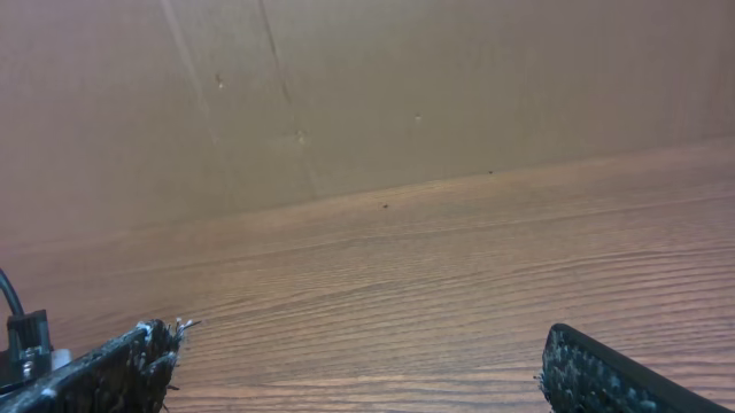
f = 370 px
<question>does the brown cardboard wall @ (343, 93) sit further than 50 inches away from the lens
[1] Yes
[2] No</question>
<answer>[2]</answer>
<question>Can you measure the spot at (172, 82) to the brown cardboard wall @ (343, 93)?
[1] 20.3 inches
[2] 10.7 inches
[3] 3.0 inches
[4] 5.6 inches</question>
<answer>[2]</answer>
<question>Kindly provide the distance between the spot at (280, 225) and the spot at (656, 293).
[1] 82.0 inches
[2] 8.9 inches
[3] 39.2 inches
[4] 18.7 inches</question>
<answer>[4]</answer>
